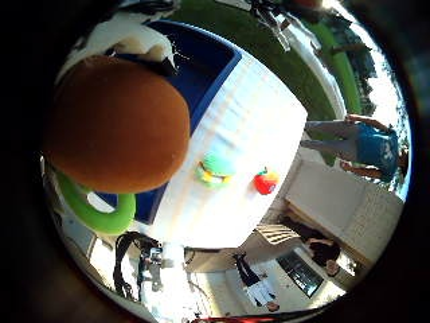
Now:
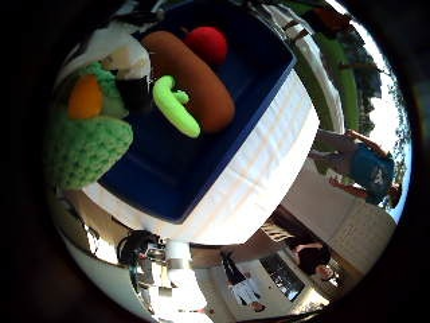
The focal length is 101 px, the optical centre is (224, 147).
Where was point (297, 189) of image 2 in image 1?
[305, 184]
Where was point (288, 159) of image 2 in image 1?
[271, 159]
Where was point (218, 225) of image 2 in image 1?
[204, 228]
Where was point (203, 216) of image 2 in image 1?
[186, 219]
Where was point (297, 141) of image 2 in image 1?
[280, 138]
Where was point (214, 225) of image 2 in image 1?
[200, 228]
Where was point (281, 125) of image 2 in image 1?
[253, 125]
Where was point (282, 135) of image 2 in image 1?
[257, 135]
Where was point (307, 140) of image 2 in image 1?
[294, 135]
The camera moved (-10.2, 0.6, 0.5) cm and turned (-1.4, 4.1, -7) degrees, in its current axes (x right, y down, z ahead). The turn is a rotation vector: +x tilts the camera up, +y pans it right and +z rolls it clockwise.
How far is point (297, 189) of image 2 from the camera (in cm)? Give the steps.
Match in image 1: (305, 184)
Lens distortion: too large to triangulate
Depth ≈ 140.4 cm
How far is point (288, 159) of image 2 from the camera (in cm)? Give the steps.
Match in image 1: (271, 159)
Lens distortion: too large to triangulate
Depth ≈ 32.8 cm
